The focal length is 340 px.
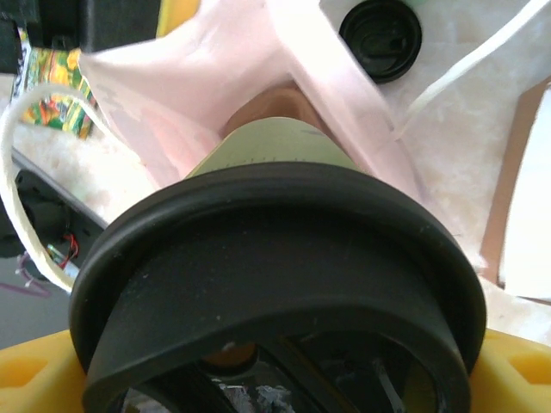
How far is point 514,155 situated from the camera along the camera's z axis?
1.129 feet

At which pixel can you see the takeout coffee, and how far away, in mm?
(275,215), 59 mm

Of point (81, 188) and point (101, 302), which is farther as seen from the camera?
point (81, 188)

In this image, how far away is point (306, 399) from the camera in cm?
7.5

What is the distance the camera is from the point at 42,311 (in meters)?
0.533

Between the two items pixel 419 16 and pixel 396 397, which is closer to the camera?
pixel 396 397

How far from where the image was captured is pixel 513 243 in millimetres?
327

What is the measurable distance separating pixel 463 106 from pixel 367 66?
4.65 inches

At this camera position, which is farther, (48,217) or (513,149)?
(48,217)

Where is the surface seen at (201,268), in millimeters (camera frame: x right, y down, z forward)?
(-12, 9, 55)

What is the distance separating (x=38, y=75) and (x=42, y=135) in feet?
0.291

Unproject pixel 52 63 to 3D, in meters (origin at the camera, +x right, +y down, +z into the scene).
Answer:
(-0.315, -0.208, 0.473)

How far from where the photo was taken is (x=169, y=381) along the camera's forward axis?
0.065 meters

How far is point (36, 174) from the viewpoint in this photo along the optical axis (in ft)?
1.689

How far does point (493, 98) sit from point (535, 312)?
9.51 inches

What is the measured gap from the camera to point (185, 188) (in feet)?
0.195

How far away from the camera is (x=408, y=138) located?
39.6 cm

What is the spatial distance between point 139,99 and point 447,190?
33.6cm
